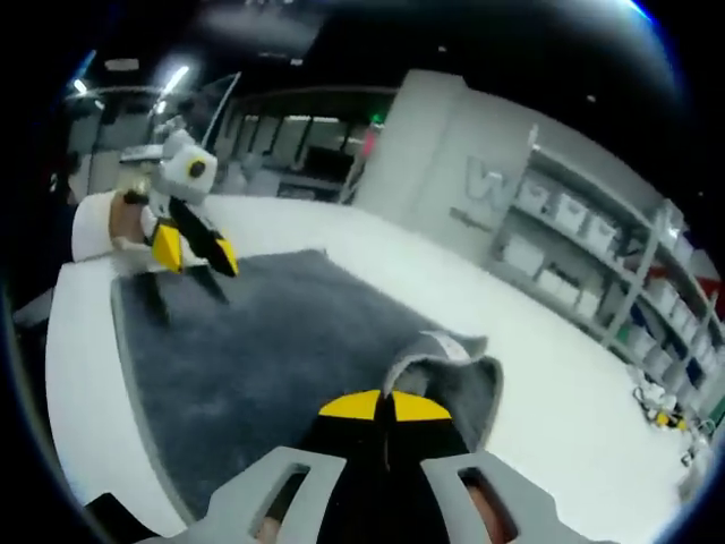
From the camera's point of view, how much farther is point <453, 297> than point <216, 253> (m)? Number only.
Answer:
0.29
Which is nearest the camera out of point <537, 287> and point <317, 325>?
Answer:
point <317, 325>
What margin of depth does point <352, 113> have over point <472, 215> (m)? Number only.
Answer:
0.78
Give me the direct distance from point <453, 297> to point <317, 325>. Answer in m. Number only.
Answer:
0.35
